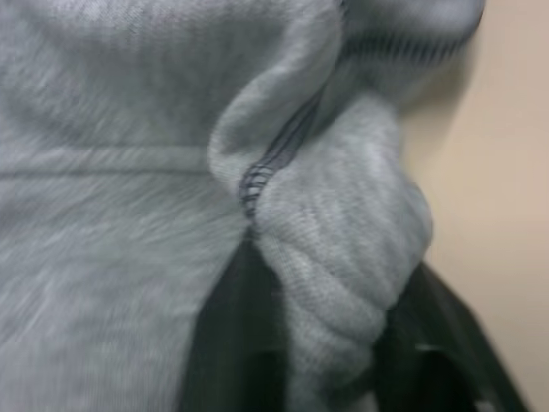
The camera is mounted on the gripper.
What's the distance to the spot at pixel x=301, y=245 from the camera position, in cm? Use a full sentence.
The estimated depth of the spot at pixel x=301, y=245 from the camera is 6.6 centimetres.

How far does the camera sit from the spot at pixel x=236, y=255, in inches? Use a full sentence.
From the lens, the spot at pixel x=236, y=255 is about 2.9 inches away.

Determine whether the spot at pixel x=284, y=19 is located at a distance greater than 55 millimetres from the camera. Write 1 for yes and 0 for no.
1

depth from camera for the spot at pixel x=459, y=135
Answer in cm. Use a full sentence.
The depth of the spot at pixel x=459, y=135 is 11.5 centimetres.

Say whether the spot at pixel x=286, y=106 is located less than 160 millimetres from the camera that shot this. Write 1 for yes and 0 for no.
1

